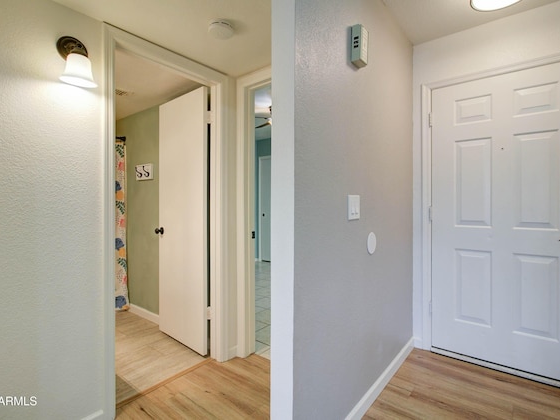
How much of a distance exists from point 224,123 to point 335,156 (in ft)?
4.03

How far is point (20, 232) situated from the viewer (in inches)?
55.5

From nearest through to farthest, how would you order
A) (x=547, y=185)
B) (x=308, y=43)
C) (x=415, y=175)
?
(x=308, y=43)
(x=547, y=185)
(x=415, y=175)

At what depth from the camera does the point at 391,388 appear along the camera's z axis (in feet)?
5.99

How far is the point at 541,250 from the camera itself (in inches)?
72.9

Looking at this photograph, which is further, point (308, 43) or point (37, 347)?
point (37, 347)

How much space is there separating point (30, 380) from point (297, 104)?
1765 millimetres

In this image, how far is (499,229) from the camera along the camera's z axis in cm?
198

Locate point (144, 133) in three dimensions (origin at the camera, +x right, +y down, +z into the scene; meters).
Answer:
(-1.46, -0.83, 3.23)

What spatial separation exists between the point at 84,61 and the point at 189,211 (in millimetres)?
1263

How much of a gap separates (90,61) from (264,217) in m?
4.70

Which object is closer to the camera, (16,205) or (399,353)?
(16,205)

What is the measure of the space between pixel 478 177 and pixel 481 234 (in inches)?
15.9

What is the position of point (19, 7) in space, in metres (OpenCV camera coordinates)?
(-1.20, -0.93, 1.39)

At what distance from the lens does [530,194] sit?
1876 millimetres

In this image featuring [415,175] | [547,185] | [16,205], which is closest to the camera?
[16,205]

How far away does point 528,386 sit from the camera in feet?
5.95

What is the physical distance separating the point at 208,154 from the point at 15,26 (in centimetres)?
124

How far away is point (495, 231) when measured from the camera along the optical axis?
1999 millimetres

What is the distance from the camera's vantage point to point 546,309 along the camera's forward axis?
1.84 m

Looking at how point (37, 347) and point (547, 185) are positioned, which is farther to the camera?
point (547, 185)

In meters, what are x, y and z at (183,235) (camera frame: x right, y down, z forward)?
(-0.82, 0.22, 2.54)

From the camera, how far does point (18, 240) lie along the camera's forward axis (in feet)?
4.61
